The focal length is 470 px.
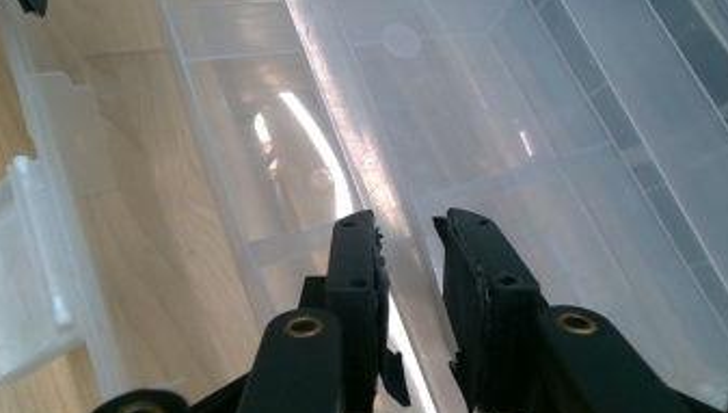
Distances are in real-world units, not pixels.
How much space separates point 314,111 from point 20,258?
18.6 centimetres

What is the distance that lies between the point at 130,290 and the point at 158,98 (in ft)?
0.40

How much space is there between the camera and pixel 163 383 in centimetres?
23.4

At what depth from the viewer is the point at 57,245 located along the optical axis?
155 millimetres

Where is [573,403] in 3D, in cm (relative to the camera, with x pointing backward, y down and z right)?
(-5.6, 2.4, 2.6)

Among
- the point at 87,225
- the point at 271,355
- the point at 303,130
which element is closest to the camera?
the point at 271,355

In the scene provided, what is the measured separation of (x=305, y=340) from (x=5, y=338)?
16.4 cm

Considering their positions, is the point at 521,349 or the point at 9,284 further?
the point at 9,284

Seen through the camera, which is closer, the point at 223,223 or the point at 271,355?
the point at 271,355

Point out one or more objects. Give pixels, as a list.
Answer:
- compartmented tray (584, 174)

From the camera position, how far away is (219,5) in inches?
13.03

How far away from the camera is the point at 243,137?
29.7cm

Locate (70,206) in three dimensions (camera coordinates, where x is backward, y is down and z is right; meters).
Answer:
(-0.163, 0.000, -0.101)

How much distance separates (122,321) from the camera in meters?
0.24

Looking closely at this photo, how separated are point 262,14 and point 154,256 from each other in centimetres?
18.7

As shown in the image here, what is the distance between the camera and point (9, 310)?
0.17 metres

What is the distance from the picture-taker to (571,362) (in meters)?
0.06

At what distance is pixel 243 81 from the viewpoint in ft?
1.02
